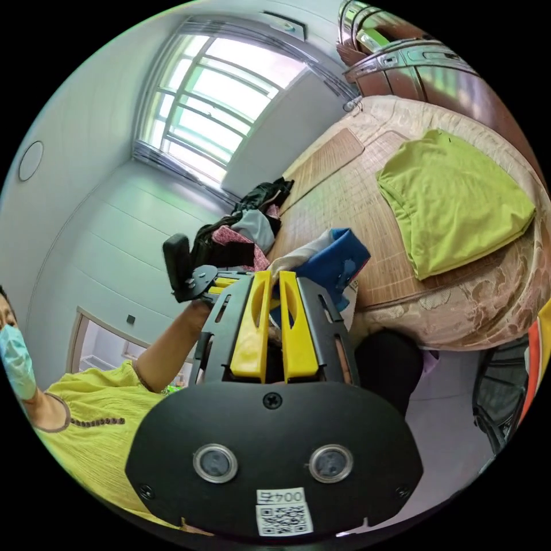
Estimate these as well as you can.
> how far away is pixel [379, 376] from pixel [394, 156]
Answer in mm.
about 630 millimetres
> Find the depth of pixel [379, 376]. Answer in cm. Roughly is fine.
about 26 centimetres
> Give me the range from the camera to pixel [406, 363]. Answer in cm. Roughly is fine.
about 24 centimetres
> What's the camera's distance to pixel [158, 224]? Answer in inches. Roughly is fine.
about 87 inches
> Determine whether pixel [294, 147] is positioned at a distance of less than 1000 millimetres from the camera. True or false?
false
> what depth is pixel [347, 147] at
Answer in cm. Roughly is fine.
about 74 centimetres
